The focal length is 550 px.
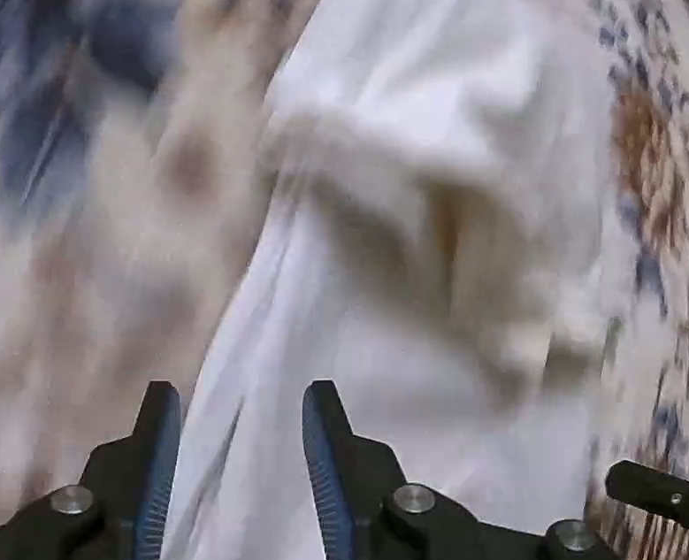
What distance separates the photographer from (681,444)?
37.3 cm

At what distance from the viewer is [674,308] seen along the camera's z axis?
1.208 feet

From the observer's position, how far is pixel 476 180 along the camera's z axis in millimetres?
187

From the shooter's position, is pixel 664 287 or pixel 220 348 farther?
pixel 664 287

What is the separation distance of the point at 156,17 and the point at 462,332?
0.180m

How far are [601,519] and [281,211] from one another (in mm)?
286

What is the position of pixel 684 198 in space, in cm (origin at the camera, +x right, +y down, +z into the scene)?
(30.9, -6.6, 40.8)

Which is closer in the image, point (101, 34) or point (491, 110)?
point (101, 34)

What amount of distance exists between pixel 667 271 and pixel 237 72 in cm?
34.8

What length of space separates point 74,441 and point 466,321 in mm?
163

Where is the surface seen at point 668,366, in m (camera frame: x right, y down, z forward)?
(0.252, 0.067, 0.356)

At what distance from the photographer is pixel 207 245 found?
0.177 metres

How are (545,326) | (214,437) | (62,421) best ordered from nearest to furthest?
(62,421)
(214,437)
(545,326)

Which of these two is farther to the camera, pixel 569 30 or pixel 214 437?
pixel 569 30

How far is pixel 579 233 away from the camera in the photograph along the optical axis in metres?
0.254

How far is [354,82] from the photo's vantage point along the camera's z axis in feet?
0.631

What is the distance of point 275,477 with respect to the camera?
0.594 ft

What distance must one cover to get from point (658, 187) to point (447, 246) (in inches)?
10.70

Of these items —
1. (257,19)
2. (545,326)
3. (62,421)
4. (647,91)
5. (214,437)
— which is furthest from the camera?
(647,91)

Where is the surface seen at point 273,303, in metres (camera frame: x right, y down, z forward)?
(-0.025, 0.008, 0.187)

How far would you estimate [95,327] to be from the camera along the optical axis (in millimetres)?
155

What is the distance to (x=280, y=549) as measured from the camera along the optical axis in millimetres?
179

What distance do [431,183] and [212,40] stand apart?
98 mm
